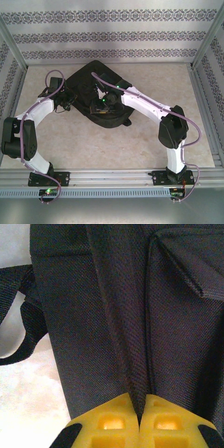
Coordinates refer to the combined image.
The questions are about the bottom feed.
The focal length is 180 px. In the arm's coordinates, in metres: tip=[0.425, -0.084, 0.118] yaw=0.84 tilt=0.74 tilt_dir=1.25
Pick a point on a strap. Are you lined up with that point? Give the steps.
Strap: pixel (33, 323)
Where the gripper would land if lowered vertically: (102, 380)
Gap right in the picture ≈ -0.031 m
Gap up in the picture ≈ 0.036 m
Picture right, in the arm's axes = (cos(yaw), sin(yaw)) = (cos(0.84), sin(0.84)) = (0.667, 0.745)
Picture up, in the arm's axes = (-sin(yaw), cos(yaw)) = (-0.745, 0.667)
Move = gap right * picture right + gap up * picture up = -0.031 * (0.667, 0.745) + 0.036 * (-0.745, 0.667) = (-0.047, 0.001) m
New position = tip + move = (0.425, -0.084) + (-0.047, 0.001) = (0.378, -0.083) m
Distance to move = sqrt((-0.047)^2 + 0.001^2) = 0.047 m
Lined up (within 0.02 m)? 0.047 >= 0.02, so no
